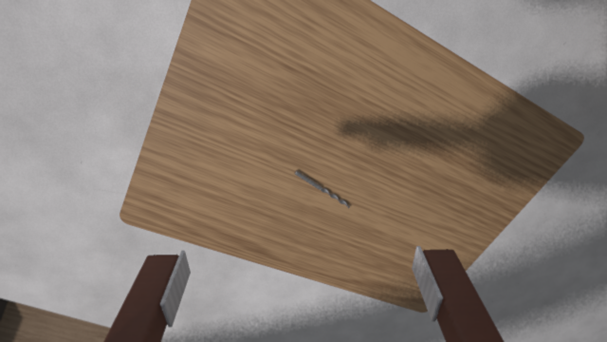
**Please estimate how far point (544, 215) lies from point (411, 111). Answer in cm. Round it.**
16 cm

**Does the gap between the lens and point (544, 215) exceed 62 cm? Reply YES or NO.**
NO

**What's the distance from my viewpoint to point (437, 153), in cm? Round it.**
24 cm

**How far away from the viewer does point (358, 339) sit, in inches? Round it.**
13 in

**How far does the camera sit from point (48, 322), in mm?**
1283 mm

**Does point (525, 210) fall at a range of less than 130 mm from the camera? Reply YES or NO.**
NO

